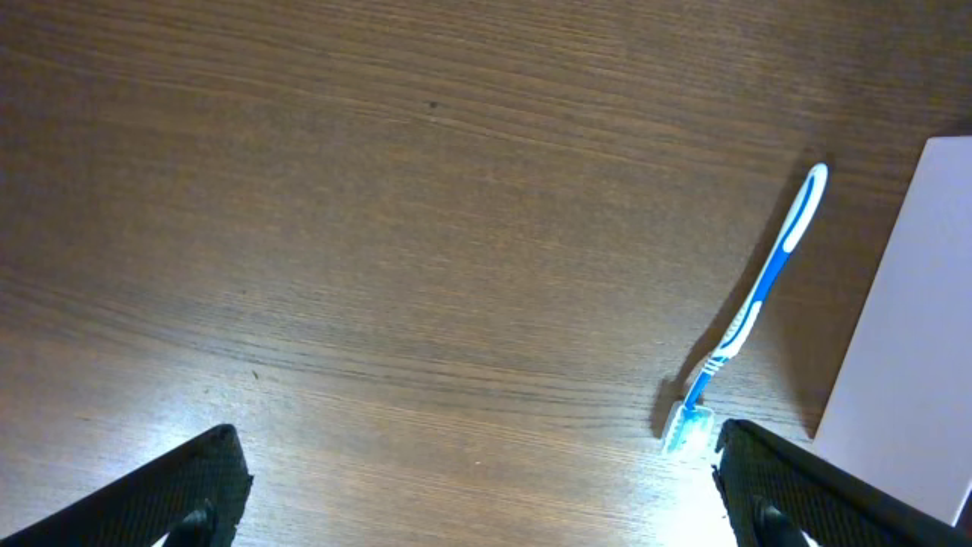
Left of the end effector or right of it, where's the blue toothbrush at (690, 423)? right
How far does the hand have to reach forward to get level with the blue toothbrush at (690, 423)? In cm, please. 16.0 centimetres
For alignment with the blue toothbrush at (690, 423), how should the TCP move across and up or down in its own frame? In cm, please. 12.4 centimetres right, 14.2 centimetres down
